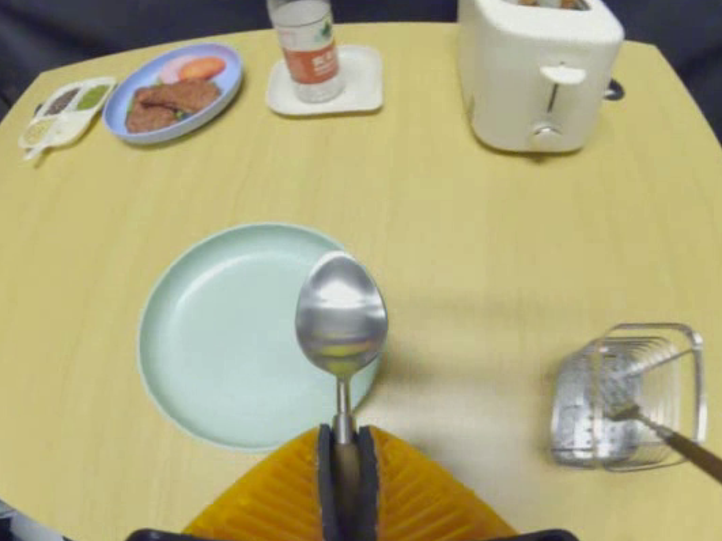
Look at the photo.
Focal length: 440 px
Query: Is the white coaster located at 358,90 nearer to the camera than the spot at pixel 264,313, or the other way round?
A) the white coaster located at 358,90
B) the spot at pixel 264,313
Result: B)
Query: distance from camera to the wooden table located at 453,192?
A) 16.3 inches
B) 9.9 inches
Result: A)
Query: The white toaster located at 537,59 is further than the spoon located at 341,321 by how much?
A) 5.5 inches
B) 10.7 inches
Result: A)
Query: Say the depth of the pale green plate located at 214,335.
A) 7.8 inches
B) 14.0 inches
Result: B)
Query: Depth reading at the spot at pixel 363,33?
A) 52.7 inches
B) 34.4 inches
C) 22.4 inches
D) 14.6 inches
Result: C)
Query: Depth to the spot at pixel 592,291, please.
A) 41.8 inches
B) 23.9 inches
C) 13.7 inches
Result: C)
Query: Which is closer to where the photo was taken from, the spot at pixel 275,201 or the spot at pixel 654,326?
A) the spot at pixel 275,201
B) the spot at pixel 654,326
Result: B)
